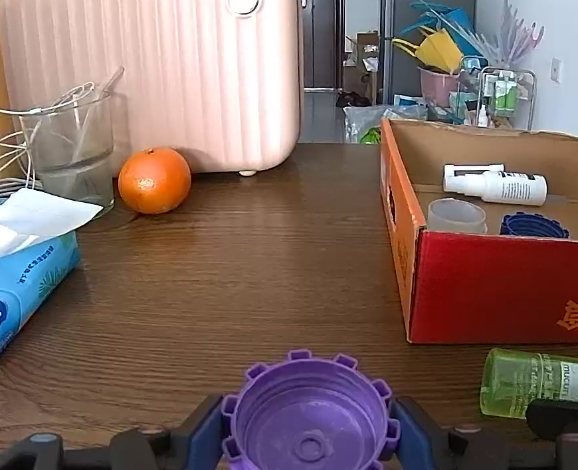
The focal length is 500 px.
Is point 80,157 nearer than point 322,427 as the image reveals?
No

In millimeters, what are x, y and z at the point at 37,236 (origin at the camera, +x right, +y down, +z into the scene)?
(-145, -2, 261)

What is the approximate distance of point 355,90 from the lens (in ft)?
13.540

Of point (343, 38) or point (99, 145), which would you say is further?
point (343, 38)

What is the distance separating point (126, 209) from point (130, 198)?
0.119 feet

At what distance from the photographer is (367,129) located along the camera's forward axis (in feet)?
8.771

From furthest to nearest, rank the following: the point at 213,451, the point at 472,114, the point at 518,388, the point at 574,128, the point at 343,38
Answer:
the point at 343,38
the point at 472,114
the point at 574,128
the point at 518,388
the point at 213,451

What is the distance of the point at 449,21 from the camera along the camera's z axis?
7.410 ft

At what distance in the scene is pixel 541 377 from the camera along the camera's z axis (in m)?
0.195

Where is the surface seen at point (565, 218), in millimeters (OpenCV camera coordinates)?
(253, -20, 409)

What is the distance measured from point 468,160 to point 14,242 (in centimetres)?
37.8

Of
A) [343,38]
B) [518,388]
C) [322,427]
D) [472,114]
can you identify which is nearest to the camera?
[322,427]

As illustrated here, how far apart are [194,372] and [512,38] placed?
2379 mm

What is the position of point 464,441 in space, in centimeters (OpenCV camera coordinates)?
(3.8, 4.4, 9.7)

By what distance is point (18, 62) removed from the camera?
427 millimetres

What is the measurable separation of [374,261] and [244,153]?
192mm

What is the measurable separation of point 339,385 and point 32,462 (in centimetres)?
9.7

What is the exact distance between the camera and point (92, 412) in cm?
22.6

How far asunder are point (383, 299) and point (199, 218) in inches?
7.25

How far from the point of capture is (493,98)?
1.820 metres

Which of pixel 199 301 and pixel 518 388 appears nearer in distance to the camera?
pixel 518 388

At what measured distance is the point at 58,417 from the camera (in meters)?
0.222

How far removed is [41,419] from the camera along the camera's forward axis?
22.0cm
